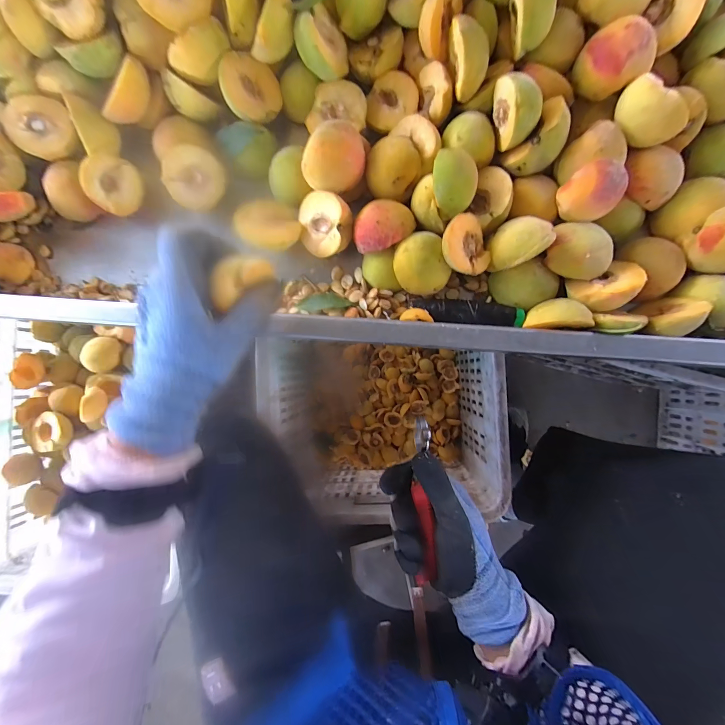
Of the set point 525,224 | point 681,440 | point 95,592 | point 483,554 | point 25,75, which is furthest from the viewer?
point 681,440

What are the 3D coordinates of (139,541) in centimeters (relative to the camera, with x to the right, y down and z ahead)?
(-15.0, 12.1, 21.6)

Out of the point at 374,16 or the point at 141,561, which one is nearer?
the point at 141,561

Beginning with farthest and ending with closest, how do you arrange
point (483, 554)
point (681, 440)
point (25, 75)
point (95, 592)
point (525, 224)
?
point (681, 440) > point (25, 75) > point (525, 224) > point (483, 554) > point (95, 592)

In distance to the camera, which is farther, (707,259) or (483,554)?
(707,259)

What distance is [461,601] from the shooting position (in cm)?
27.0

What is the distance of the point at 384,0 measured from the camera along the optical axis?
309 millimetres

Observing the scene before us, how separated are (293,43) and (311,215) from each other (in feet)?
0.518

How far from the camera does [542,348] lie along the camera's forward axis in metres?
0.282

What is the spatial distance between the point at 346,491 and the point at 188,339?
0.430m

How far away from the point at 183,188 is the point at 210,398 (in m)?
0.262

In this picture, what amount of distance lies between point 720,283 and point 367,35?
0.419 meters

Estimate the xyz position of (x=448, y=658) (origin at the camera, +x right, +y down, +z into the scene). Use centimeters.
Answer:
(7.6, 26.1, 28.2)

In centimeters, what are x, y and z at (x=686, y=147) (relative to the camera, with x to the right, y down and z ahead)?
(31.8, -21.2, 31.5)

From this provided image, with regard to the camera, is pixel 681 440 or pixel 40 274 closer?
pixel 40 274

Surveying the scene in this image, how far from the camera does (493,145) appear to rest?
12.17 inches

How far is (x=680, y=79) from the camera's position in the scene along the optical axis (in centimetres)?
31.5

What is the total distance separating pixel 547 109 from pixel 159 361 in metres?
0.376

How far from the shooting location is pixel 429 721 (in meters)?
0.165

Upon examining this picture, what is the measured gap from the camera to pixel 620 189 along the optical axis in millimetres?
278

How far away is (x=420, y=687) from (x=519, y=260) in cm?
32.1

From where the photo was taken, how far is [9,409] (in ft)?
1.880

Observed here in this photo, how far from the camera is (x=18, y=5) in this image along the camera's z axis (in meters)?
0.292
